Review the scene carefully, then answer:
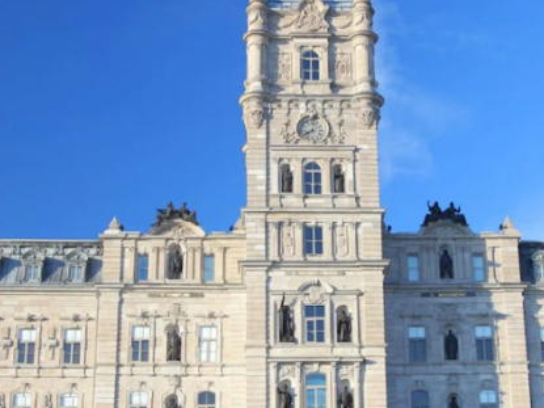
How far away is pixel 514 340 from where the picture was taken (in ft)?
191

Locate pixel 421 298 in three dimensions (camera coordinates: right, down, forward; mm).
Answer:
(8210, 5174, 59231)

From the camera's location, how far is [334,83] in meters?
60.5

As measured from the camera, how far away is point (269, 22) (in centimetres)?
6183

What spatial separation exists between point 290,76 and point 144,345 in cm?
1686

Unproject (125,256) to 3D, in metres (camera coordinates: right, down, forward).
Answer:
(-8.02, 2.86, 59.38)

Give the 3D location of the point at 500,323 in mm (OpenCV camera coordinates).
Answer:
(12467, 6511, 58869)

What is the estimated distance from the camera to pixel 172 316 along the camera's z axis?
58.4 metres

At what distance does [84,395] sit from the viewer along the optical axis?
5777cm

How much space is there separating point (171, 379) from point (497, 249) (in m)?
19.3

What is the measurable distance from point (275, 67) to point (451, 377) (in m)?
19.7

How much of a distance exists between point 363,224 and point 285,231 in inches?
165

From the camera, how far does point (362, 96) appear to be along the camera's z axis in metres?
59.5

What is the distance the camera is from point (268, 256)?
56.8 m

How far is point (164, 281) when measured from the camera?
59.0 metres

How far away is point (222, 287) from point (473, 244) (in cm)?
1423

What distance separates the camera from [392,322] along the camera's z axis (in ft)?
193

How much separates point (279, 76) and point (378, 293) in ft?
44.8
